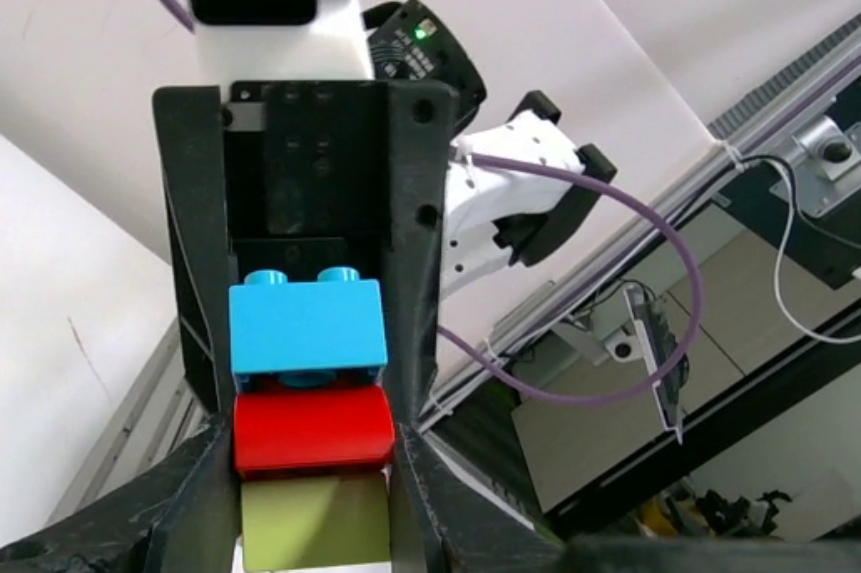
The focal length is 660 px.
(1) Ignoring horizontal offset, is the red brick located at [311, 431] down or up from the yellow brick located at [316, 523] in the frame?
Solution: up
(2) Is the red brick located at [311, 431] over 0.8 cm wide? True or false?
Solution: true
